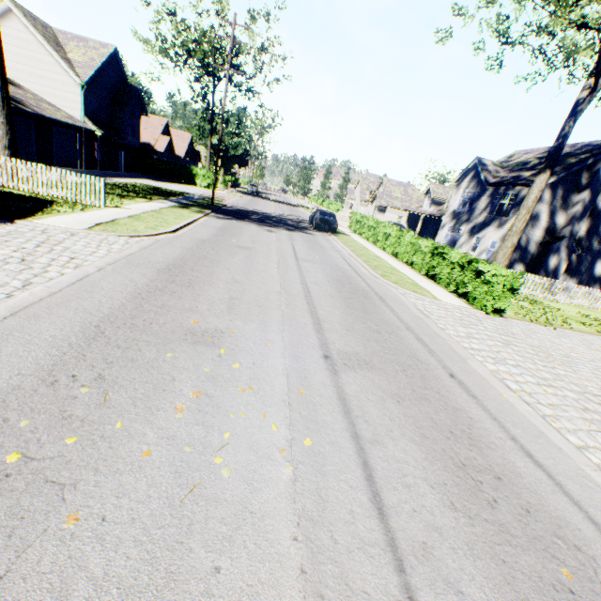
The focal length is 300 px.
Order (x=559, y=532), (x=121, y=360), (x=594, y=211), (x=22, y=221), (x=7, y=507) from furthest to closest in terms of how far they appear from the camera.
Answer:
(x=594, y=211) > (x=22, y=221) > (x=121, y=360) > (x=559, y=532) > (x=7, y=507)

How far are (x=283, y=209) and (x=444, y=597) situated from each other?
1459 inches

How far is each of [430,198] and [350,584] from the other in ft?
131

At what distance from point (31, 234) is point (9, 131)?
378 inches

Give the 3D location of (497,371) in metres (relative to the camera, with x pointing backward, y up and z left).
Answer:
(-6.80, -1.61, -4.45)

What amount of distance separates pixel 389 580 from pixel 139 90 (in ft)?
139

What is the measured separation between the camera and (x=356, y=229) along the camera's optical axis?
2856 centimetres

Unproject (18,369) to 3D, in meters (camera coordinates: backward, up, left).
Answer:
(-3.70, -0.85, 3.47)

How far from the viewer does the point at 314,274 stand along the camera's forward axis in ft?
36.8

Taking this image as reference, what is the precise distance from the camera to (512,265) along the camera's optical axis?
24078 mm

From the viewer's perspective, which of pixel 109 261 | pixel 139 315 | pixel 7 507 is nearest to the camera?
pixel 7 507

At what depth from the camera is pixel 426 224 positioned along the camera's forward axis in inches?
1594

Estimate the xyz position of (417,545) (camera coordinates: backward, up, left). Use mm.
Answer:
(-2824, -2299, -1099)

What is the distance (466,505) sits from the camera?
334cm

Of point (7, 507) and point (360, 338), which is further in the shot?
point (360, 338)

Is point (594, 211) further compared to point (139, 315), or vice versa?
point (594, 211)

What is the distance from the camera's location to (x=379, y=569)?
256 centimetres

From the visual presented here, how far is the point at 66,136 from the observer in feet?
81.5

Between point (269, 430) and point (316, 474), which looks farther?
point (269, 430)

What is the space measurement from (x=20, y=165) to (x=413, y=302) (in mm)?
17053

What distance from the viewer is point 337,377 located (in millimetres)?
5152

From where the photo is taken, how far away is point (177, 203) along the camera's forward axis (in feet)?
66.3

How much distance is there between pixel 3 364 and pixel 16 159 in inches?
622
